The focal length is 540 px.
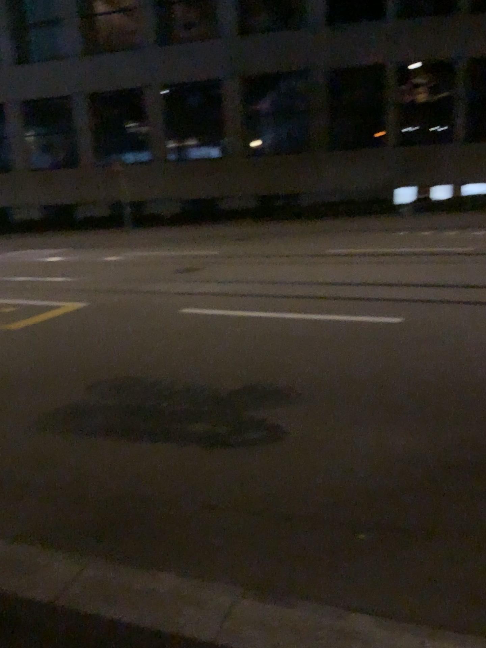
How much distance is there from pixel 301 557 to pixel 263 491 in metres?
0.59

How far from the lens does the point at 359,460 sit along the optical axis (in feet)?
10.9

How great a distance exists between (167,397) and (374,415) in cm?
169

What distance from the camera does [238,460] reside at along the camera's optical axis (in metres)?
3.43

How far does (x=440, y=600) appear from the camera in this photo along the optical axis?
2.21m

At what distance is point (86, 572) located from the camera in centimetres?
243

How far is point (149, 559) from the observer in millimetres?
2559

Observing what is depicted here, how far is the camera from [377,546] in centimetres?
256

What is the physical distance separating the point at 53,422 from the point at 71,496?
1.12m

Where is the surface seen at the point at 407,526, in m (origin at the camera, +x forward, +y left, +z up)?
(2.68, -0.82, -1.03)

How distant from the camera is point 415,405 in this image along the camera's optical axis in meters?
3.99

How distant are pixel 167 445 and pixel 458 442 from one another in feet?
6.18

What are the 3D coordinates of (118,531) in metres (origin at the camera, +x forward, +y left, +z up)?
(2.80, 0.63, -1.10)

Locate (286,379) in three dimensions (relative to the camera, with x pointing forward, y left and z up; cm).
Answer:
(468, -38, -54)

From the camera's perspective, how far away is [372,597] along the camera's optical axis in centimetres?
224

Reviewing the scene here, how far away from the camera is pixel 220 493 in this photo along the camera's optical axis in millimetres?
3086

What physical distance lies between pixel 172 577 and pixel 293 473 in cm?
108
